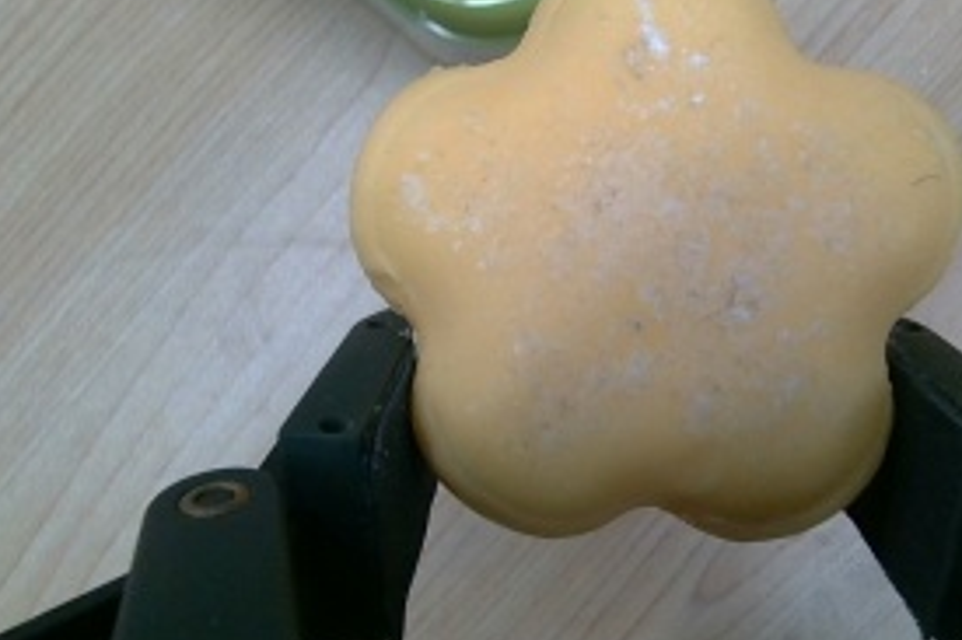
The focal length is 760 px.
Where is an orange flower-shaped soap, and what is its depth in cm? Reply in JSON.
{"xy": [655, 201], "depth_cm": 6.9}
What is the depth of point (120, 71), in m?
0.159
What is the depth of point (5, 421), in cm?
16.5
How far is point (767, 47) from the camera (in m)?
0.070
